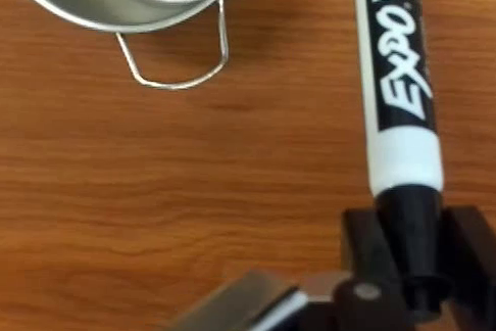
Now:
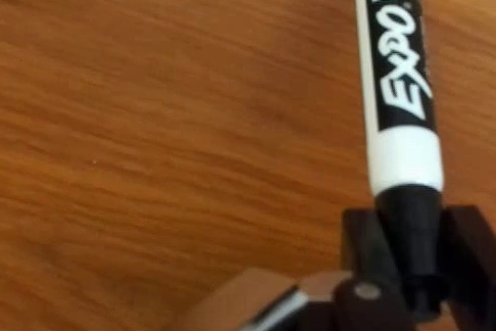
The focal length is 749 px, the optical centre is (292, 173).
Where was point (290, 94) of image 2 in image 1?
[489, 117]
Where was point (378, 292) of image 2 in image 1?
on the gripper
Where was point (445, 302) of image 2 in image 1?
on the gripper
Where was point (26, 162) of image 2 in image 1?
[285, 230]
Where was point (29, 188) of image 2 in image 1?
[292, 249]
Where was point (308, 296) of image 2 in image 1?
on the gripper
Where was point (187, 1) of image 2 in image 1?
hidden
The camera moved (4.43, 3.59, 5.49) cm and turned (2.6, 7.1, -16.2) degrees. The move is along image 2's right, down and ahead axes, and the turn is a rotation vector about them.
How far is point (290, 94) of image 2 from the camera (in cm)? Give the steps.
Same point in image 1: (489, 117)
Lens distortion: small
Without the rotation = (489, 117) rotated by (-2.6, -7.1, 16.2) degrees = (396, 194)
Disparity in x = 396 - 290 = 106 px
Pixels from centre = 396 - 292 = 104 px
Depth = (focal length * move right - pixels from centre * move ahead) / disparity = (749 * 4.43 - 104 * 5.49) / 106 = (3318.07 - 570.96) / 106 = 2747.11 / 106 = 25.9 cm
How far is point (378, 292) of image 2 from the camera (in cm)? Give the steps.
Same point in image 1: it moves with the camera, so can't triangulate
Depth by eye ≈ 12.7 cm
